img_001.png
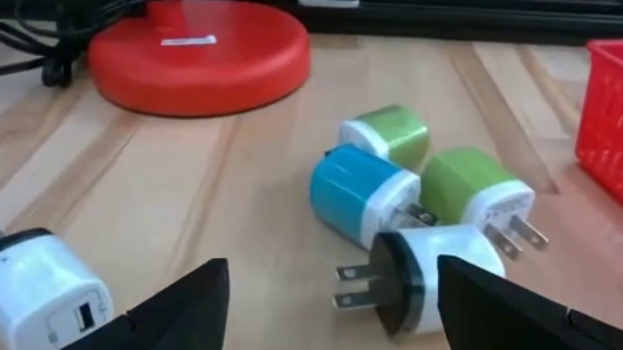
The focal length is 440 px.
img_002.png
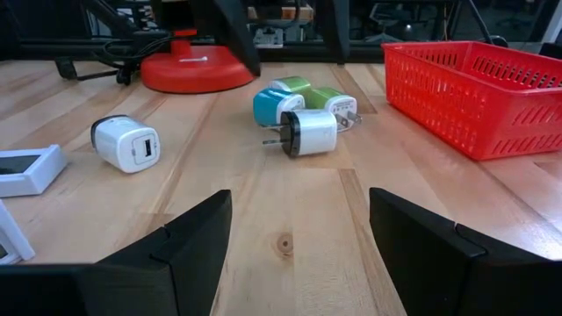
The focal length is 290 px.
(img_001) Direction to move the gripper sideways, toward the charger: left.
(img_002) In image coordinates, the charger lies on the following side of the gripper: left.
